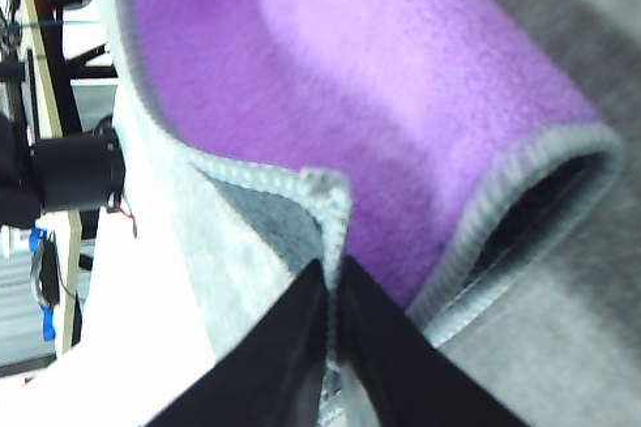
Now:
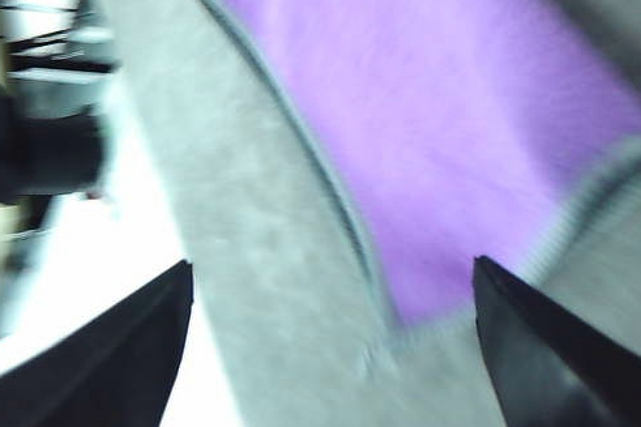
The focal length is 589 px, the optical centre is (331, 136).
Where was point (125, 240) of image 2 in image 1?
[141, 256]
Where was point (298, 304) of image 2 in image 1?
hidden
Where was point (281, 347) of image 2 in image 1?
hidden
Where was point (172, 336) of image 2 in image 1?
on the gripper
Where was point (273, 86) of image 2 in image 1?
hidden
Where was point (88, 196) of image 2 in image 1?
[109, 212]
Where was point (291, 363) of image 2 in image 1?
hidden
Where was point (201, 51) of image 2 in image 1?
hidden
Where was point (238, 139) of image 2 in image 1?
hidden
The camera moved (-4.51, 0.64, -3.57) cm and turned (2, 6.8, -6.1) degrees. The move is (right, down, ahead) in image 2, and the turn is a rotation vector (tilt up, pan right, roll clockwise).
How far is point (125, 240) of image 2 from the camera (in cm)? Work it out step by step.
Match in image 1: (141, 256)
Lens distortion: small
With the camera's turn undone = (141, 256) rotated by (-2, -6.8, 6.1) degrees = (45, 258)
Parallax in x = 45 - 125 = -80 px
Pixels from centre = 45 - 331 = -286 px
Depth = (focal length · move right - pixels from centre · move ahead) / parallax = (589 · (-4.51) - (-286) · (-3.57)) / (-80) = (-2656.39 - 1021.02) / (-80) = -3677.41 / (-80) = 46.0 cm
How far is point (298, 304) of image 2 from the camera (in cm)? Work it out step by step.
Match in image 1: hidden, so can't triangulate
Depth by eye ≈ 27.4 cm
